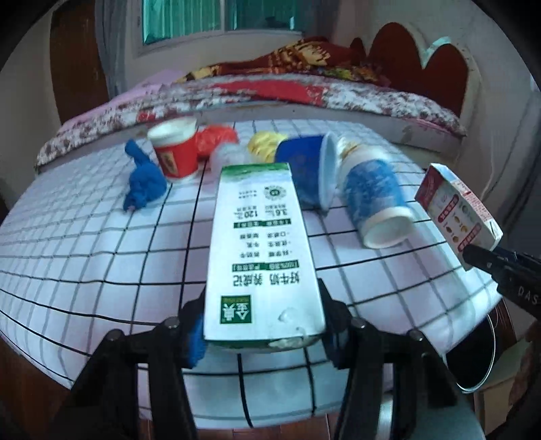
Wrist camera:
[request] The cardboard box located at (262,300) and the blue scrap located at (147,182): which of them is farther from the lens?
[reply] blue scrap
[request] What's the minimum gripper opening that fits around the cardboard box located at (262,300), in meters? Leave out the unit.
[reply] 0.051
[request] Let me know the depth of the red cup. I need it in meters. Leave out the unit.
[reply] 0.218
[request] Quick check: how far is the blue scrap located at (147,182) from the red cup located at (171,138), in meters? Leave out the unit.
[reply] 0.062
